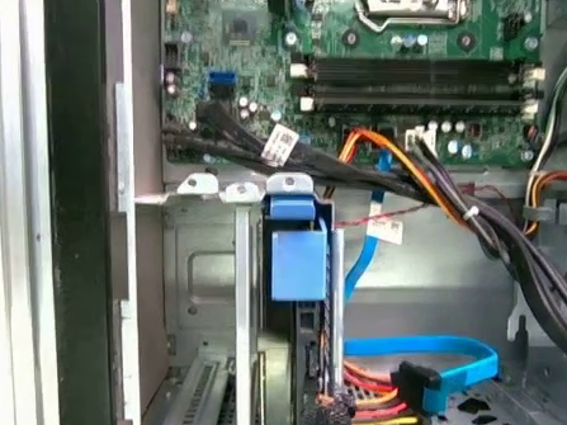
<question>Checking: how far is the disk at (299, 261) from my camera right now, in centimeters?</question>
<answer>19.0 centimeters</answer>
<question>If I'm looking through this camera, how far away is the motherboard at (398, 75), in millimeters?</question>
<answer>318 millimeters</answer>
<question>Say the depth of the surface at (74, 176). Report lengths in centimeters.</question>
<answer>17.0 centimeters</answer>
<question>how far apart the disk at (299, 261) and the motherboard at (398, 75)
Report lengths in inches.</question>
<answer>7.0 inches</answer>
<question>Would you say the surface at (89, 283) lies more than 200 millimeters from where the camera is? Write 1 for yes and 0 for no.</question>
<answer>0</answer>
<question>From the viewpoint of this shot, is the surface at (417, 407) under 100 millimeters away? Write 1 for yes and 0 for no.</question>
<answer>0</answer>
